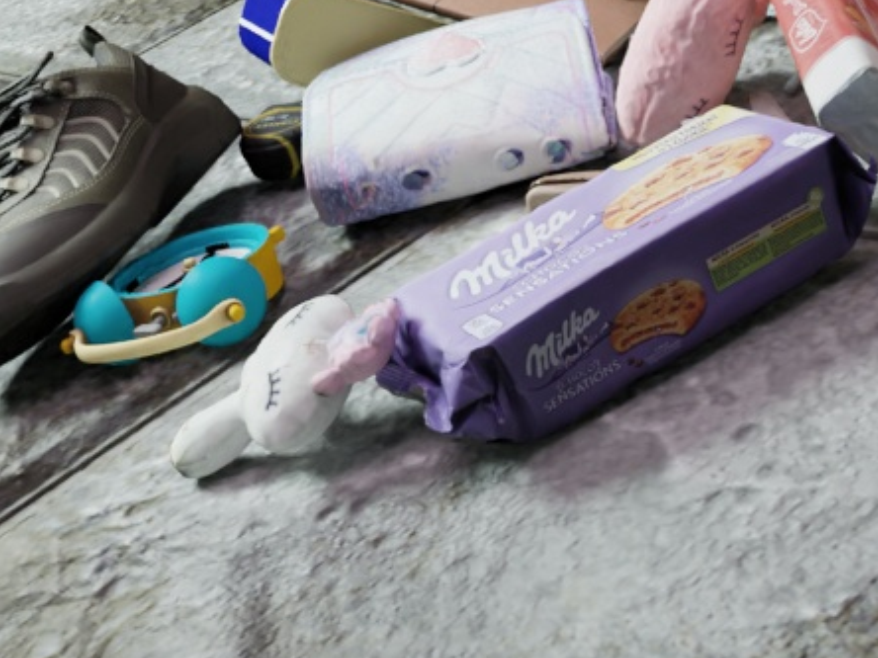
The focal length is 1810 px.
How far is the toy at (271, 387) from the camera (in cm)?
74.6
